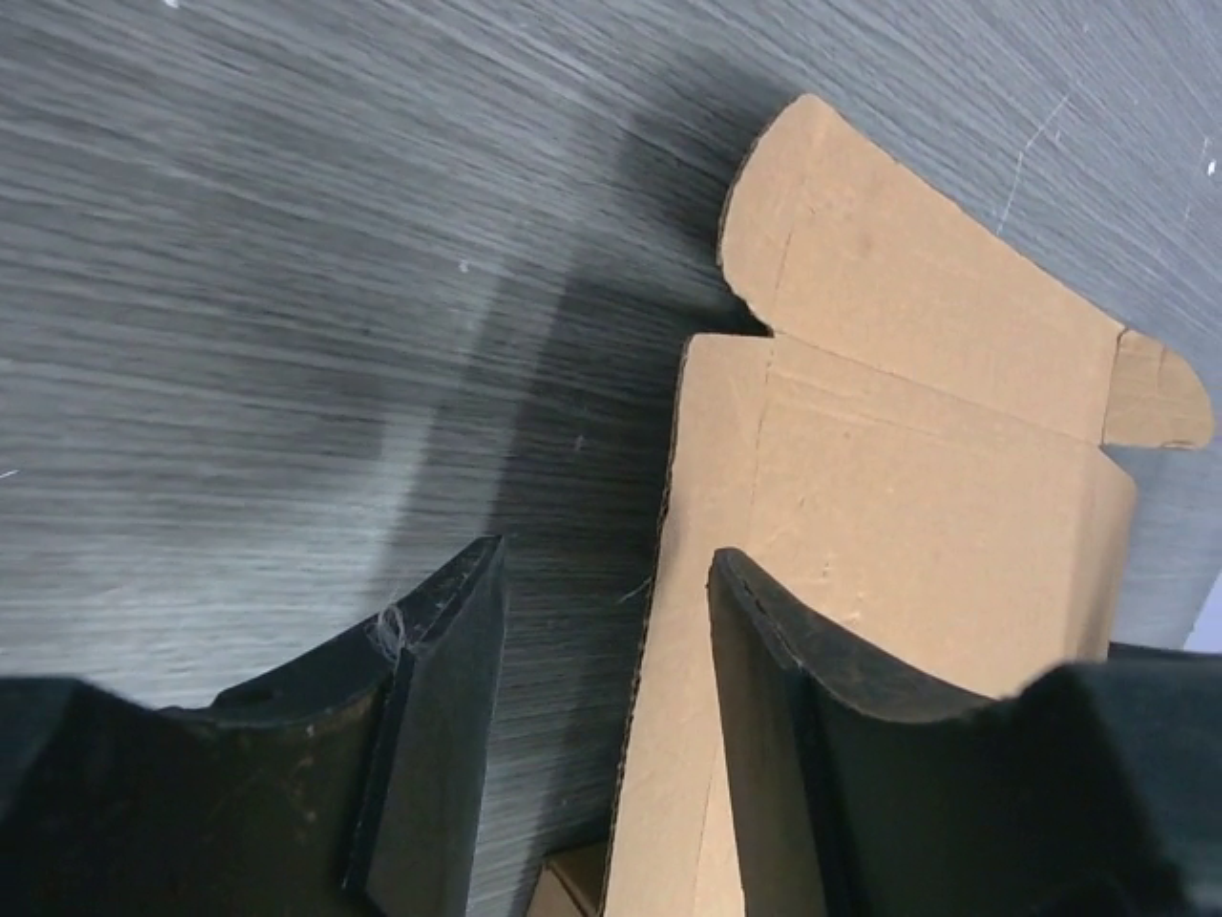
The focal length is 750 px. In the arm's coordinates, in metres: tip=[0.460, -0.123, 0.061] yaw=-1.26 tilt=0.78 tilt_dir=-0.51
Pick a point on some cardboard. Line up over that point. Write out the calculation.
Cardboard: pixel (917, 440)
Where the gripper would land: (494, 474)
Offset right in the image ≈ 0.152 m
Offset up in the image ≈ -0.016 m (measured parallel to the ground, though from here the point appears above the landing spot)
Image right, in the arm's axes = (cos(yaw), sin(yaw)) = (cos(-1.26), sin(-1.26)) = (0.306, -0.952)
Image up, in the arm's axes = (-sin(yaw), cos(yaw)) = (0.952, 0.306)
Move = offset right × image right + offset up × image up = 0.152 × (0.306, -0.952) + (-0.016) × (0.952, 0.306) = (0.031, -0.150) m
New position = tip + move = (0.460, -0.123) + (0.031, -0.150) = (0.491, -0.273) m
Distance to move = √(0.031² + (-0.150)²) = 0.153 m
Already lined up (within 0.02 m)? 0.153 ≥ 0.02, so no
